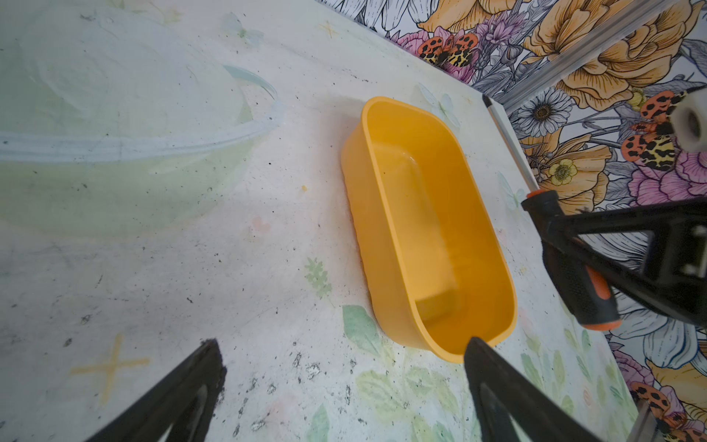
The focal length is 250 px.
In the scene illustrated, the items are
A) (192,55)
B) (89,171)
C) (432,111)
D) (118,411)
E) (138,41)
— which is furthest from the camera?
(432,111)

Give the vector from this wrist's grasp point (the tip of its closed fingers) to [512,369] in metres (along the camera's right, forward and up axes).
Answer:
(0.052, -0.018, 0.007)

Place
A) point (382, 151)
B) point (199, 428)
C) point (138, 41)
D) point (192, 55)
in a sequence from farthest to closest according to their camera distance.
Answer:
point (382, 151), point (192, 55), point (138, 41), point (199, 428)

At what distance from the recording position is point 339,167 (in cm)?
28.9

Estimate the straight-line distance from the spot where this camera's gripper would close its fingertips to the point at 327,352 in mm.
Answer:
130

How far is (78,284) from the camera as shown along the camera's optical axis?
0.147 metres

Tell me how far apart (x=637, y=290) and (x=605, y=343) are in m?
0.539

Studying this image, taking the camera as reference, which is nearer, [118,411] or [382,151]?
[118,411]

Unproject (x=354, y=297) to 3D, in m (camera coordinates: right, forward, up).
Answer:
(0.008, 0.241, -0.076)

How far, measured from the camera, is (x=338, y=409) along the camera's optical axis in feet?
0.652

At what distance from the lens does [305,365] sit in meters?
0.197

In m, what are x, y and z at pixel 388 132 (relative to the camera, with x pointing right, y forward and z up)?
(0.055, 0.321, 0.099)

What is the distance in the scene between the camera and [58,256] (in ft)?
0.482

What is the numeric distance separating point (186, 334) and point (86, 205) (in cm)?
10.2

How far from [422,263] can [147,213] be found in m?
0.277

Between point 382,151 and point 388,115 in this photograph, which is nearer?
point 388,115

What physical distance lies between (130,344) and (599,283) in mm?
310

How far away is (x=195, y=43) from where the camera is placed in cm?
24.7

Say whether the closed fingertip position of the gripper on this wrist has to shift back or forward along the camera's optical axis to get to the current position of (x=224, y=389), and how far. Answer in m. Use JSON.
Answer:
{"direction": "forward", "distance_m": 0.072}

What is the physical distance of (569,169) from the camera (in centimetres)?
63.3

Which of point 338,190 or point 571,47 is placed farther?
point 571,47

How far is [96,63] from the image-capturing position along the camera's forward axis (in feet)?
0.636

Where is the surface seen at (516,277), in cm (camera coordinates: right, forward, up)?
(29.0, 42.0, -10.1)

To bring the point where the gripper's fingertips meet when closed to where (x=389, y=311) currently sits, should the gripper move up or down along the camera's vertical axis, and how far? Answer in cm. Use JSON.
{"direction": "down", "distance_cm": 3.0}

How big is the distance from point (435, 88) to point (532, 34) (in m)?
0.289

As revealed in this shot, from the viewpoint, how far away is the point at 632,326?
1.779 ft

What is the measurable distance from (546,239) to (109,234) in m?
0.314
